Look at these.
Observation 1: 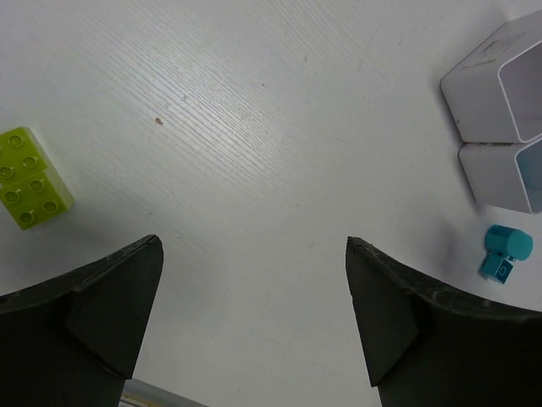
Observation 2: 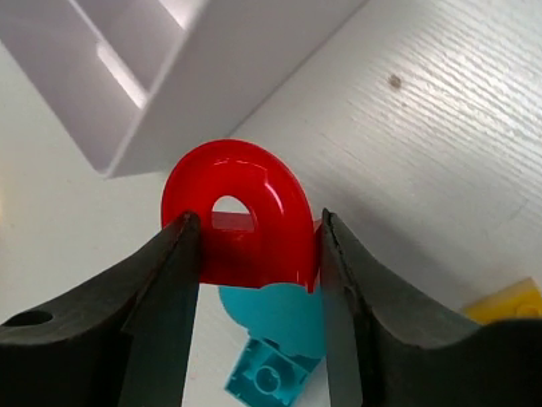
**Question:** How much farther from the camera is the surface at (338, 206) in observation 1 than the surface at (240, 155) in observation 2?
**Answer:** 229 mm

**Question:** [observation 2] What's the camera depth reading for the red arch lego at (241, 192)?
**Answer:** about 138 mm

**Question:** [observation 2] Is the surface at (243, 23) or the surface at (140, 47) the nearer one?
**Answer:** the surface at (243, 23)

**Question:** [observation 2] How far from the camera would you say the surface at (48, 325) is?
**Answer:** about 72 mm

